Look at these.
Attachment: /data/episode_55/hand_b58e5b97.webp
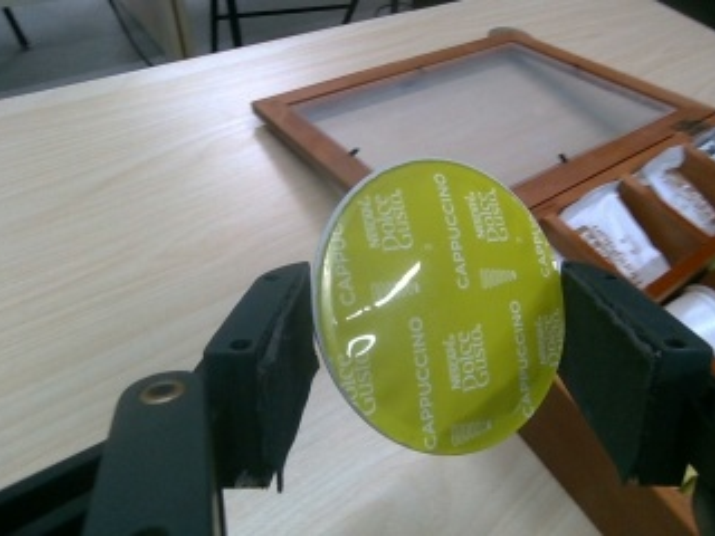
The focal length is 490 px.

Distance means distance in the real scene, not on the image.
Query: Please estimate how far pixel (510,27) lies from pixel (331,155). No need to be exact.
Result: 0.28 meters.
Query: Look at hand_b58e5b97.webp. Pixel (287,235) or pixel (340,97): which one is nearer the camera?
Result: Pixel (287,235).
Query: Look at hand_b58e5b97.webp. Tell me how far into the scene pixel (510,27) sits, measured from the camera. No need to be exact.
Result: 0.45 meters.
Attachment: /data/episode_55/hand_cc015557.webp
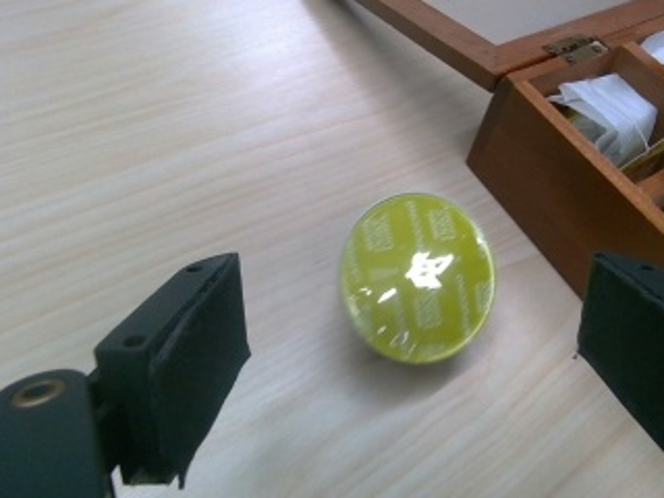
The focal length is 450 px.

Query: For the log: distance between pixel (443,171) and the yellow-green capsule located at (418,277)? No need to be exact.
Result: 0.09 meters.
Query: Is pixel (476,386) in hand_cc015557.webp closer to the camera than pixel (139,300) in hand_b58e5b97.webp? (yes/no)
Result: Yes.
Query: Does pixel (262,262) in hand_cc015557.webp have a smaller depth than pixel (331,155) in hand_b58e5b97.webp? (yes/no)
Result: Yes.
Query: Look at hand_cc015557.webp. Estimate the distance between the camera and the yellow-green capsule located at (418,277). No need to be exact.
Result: 0.13 meters.
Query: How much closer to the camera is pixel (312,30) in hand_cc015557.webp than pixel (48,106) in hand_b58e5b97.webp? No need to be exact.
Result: 0.08 meters.
